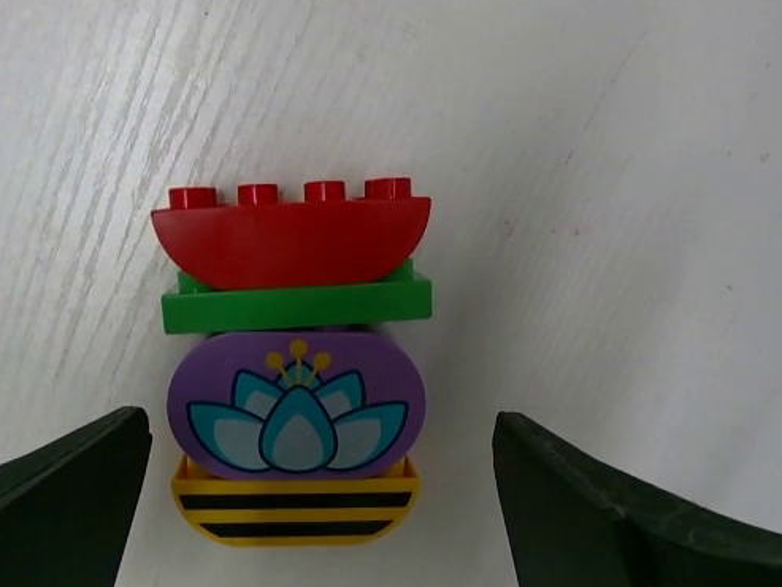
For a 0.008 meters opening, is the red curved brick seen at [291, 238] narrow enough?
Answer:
Nope.
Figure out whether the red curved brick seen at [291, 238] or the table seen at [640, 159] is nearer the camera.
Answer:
red curved brick
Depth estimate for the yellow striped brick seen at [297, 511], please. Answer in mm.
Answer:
160
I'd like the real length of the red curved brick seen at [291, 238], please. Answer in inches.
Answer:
2.4
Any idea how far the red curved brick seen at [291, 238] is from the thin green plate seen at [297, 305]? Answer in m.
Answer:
0.016
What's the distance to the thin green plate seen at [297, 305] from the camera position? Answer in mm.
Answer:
147
